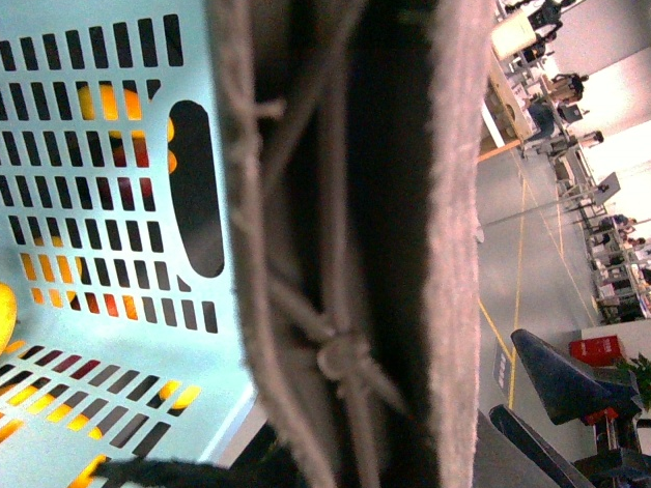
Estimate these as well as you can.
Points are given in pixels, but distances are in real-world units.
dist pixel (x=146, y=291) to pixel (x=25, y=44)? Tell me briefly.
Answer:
roughly 16.7 centimeters
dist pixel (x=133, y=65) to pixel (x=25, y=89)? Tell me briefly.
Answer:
roughly 8.2 centimeters
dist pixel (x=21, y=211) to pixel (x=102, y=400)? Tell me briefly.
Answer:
roughly 14.5 centimeters
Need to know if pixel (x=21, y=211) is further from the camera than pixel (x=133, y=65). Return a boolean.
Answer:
True
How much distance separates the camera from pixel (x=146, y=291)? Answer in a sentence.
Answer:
It's about 28.0 centimeters away.
